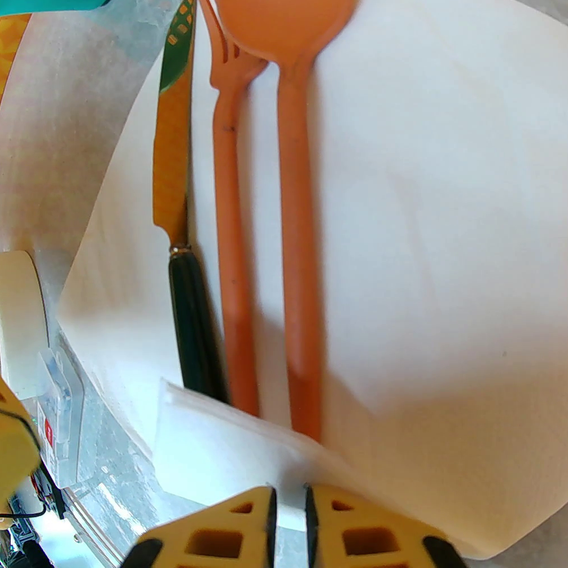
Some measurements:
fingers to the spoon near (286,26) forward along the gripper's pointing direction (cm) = 5
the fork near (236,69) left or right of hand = left
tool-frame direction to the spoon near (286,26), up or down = up
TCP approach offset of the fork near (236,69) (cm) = 6
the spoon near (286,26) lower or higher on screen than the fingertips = higher
